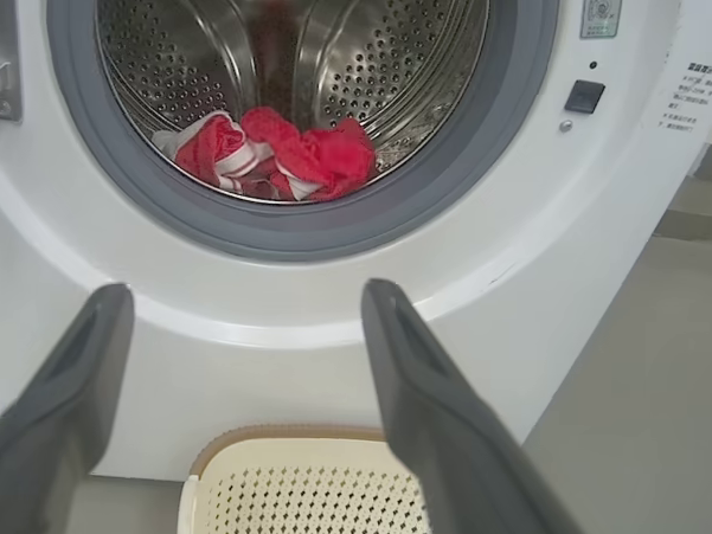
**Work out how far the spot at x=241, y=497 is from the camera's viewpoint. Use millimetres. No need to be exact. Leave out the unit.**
563

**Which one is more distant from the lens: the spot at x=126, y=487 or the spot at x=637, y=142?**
spot at x=126, y=487

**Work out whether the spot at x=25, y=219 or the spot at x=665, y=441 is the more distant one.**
spot at x=665, y=441

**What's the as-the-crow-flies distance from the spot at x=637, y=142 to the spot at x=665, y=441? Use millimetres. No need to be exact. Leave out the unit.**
600

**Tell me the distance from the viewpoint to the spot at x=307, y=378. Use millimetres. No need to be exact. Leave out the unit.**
533

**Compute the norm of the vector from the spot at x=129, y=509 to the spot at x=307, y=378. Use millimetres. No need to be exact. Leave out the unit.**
244

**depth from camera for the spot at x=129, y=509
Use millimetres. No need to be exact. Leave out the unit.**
585

